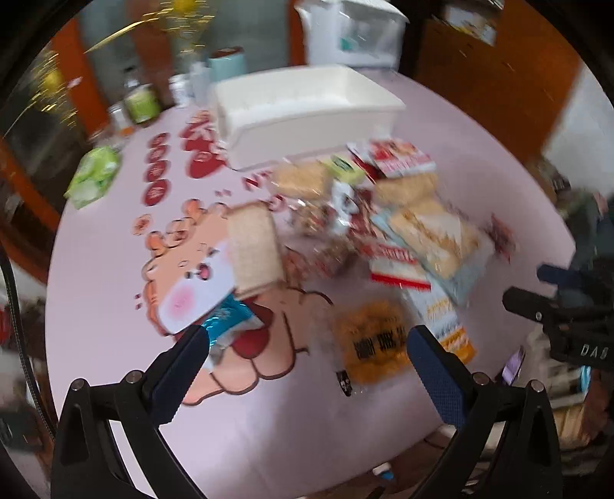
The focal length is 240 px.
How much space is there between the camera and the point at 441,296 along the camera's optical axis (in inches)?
9.18

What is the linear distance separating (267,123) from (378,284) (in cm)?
25.2

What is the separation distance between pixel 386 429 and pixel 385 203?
27.1 cm

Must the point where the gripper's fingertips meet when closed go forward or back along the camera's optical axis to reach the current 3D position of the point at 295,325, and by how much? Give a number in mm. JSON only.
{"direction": "forward", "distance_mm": 115}

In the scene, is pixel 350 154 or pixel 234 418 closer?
pixel 234 418

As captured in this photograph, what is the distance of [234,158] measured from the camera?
316mm

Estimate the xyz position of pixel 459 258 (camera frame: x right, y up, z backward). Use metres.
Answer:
(0.185, 0.002, -0.239)

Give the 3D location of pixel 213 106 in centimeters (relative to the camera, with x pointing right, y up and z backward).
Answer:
(-15.2, 25.7, -31.3)

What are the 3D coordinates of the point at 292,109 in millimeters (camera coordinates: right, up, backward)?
(-26, 325, -437)

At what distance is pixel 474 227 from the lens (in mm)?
273

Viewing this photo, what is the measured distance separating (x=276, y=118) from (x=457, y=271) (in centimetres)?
30.4

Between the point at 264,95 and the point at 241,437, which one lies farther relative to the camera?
the point at 264,95

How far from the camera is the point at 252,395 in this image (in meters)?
0.21

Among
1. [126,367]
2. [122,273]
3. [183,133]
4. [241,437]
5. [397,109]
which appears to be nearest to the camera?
[241,437]

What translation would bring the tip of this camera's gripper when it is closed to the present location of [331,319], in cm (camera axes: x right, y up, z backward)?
(2.9, -2.9, -11.7)

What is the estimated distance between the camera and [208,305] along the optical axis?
0.832ft

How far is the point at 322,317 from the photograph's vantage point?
24.9 cm

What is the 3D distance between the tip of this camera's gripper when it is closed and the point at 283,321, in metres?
0.12

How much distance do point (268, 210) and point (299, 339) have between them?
167 mm

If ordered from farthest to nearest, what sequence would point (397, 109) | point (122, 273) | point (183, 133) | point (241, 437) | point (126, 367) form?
point (183, 133), point (397, 109), point (122, 273), point (126, 367), point (241, 437)

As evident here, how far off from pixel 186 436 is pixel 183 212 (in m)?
0.30

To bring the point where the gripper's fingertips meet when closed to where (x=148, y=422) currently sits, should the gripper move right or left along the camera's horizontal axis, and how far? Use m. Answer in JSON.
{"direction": "left", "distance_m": 0.044}

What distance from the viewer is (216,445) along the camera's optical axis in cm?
18.2

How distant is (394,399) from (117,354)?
34.1 cm

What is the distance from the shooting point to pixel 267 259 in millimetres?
264

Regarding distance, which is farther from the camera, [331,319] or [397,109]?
[397,109]

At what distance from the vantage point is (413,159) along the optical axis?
0.981ft
